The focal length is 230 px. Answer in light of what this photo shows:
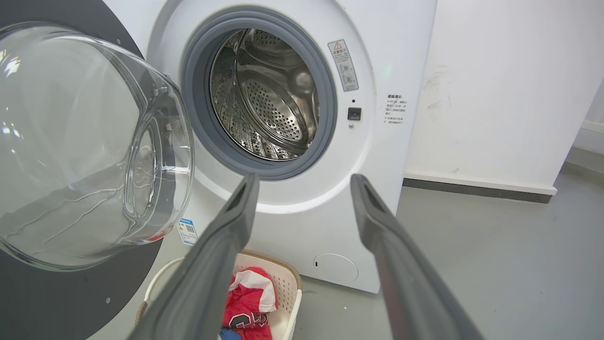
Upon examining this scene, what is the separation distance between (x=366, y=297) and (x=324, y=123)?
478 mm

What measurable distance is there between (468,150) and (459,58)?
0.354 meters

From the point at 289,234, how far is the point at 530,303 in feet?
2.128

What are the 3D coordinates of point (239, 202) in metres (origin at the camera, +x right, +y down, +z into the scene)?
(-0.024, 0.015, 0.092)

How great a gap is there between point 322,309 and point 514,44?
1006 mm

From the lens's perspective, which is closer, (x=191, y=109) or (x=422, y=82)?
(x=422, y=82)

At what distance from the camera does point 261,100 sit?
85.2 centimetres

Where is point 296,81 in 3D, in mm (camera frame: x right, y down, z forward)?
(-15, -285, 798)

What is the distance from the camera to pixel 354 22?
0.336 meters

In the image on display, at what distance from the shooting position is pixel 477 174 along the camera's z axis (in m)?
0.941

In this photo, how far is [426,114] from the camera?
90.5cm

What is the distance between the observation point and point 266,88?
0.826 metres

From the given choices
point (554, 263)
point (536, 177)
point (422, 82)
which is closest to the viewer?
point (422, 82)

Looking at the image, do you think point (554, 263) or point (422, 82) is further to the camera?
point (554, 263)

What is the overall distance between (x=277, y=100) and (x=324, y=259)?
554 mm

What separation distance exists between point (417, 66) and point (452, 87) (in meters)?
0.649

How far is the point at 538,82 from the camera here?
0.750m

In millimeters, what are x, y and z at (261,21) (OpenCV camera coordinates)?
(-66, -241, 389)

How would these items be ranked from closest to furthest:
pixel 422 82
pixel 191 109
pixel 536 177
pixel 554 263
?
pixel 422 82 < pixel 191 109 < pixel 554 263 < pixel 536 177

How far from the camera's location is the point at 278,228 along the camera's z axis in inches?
22.54

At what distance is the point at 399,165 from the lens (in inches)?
16.02

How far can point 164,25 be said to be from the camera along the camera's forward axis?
446mm

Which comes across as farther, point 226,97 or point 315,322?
point 226,97
